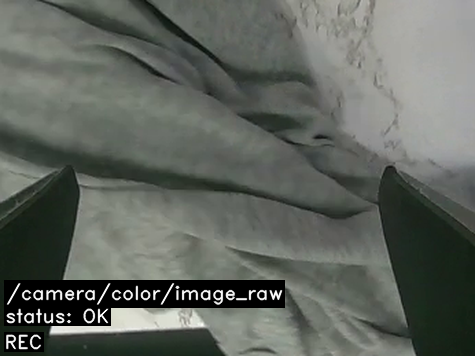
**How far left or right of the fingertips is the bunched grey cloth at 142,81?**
3.1 centimeters left

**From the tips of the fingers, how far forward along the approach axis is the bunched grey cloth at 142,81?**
Roughly 5.2 centimeters

